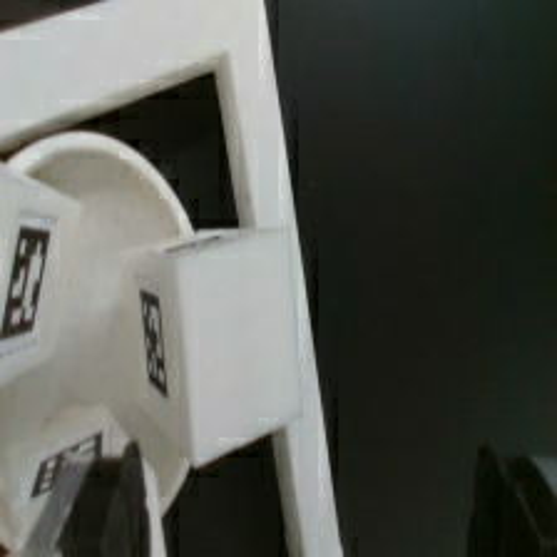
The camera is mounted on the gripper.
how far away is the seat @ x=100, y=187 from the camera in this shot

6.8 inches.

Which has the larger distance to the camera, the tagged leg @ x=230, y=336 or the spot at x=446, y=418?

The spot at x=446, y=418.

Is it the case that the spot at x=374, y=232 is closer to the camera than the rail @ x=269, y=200?

No.

What distance is the spot at x=135, y=210 from the camera at?

7.0 inches.

Guess how far the spot at x=501, y=130 is from the lens.

11.0 inches.

